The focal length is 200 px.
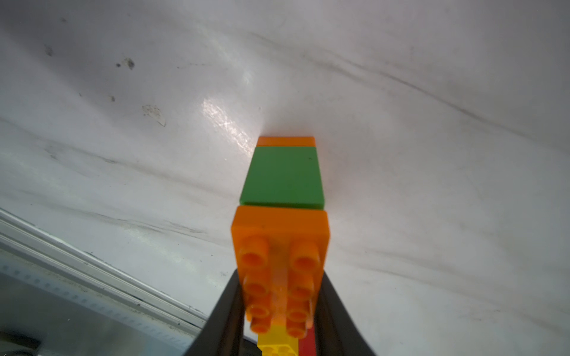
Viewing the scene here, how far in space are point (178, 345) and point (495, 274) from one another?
1.399 ft

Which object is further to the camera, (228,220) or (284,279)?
(228,220)

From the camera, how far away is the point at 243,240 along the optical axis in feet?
0.22

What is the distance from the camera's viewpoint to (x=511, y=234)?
139mm

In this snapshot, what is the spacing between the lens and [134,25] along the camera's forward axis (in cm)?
8.6

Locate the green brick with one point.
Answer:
(282, 175)

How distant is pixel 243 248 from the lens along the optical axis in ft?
0.22

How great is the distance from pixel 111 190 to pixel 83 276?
0.17 m

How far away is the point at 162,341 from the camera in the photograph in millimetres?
323

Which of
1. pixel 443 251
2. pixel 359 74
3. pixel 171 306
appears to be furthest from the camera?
pixel 171 306

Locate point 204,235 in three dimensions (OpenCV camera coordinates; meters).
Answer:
(-0.061, 0.050, 0.164)

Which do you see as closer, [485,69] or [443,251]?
[485,69]

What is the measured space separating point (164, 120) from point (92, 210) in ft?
0.37

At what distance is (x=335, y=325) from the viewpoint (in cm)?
6.3

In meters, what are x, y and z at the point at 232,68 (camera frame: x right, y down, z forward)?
(-0.021, -0.045, 0.093)

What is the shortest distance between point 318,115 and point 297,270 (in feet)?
0.23

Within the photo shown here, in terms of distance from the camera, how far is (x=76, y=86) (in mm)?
103

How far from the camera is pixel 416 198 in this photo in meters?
0.13
